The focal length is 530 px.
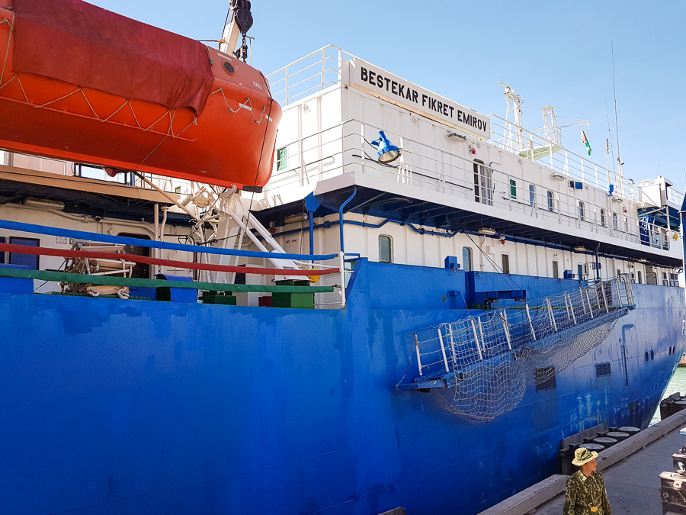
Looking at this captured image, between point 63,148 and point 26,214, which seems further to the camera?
point 26,214

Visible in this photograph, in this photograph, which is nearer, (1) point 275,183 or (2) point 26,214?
(2) point 26,214

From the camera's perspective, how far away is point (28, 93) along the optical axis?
238 inches

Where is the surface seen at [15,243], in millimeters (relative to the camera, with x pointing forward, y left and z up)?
(8969, 5547, 245)

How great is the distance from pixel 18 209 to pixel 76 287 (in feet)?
13.3

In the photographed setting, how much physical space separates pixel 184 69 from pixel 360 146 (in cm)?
430

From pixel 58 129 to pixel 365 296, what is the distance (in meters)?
4.80

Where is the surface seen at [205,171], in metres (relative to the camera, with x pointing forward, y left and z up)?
(7.94, 2.06, 1.29)

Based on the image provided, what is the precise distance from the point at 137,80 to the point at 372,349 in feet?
16.5

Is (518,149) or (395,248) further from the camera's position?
(518,149)

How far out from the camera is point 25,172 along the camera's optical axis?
8.09 meters

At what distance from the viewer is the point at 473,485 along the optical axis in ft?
31.8

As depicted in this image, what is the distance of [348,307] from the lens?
314 inches

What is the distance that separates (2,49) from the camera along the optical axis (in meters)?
5.67

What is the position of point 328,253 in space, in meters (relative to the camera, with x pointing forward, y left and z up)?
(10.12, 0.28, 0.07)

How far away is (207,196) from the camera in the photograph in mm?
9703

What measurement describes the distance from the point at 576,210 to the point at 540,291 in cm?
589

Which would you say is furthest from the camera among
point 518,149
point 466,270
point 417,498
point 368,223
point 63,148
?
point 518,149

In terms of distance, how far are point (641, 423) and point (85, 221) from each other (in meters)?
17.6

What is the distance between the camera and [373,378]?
8.20 metres

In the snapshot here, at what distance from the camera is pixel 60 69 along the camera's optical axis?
6.05m

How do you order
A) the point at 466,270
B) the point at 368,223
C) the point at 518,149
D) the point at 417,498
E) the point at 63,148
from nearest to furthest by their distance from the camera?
the point at 63,148 < the point at 417,498 < the point at 368,223 < the point at 466,270 < the point at 518,149

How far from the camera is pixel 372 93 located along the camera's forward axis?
11.3 metres
